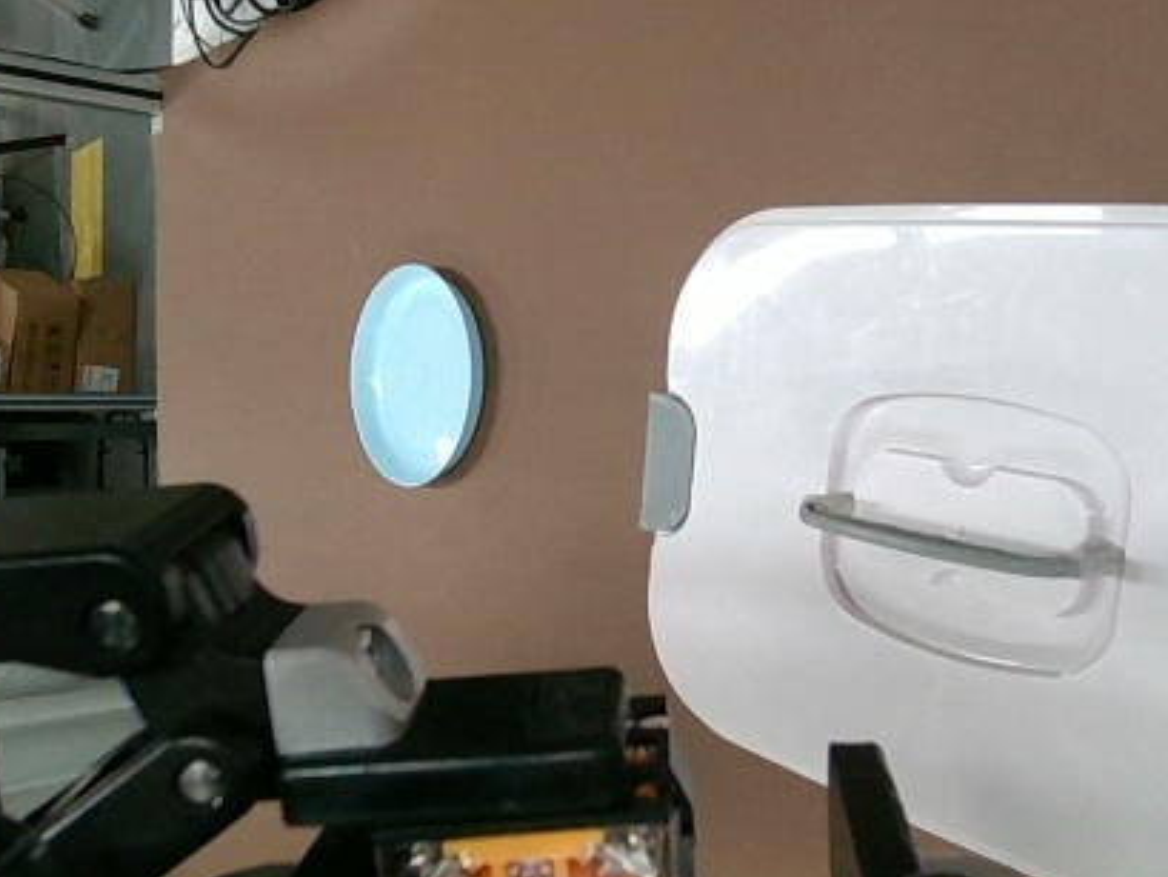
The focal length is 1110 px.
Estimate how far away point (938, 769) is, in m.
0.419
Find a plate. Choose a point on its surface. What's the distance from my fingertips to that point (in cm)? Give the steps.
Where the fingertips would meet: at (625, 792), depth ≈ 16.4 cm
Plate: at (415, 364), depth ≈ 92.0 cm
Ahead = object depth − fingertip depth = 92.0 − 16.4 = 75.6 cm
Right of the fingertips ≈ -22.4 cm
Down from the fingertips ≈ -8.1 cm
Distance = √(ahead² + right² + down²) = √(75.6² + (-22.4)² + (-8.1)²) = 79.3 cm
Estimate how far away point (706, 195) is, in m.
0.711
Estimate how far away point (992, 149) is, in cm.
57.3
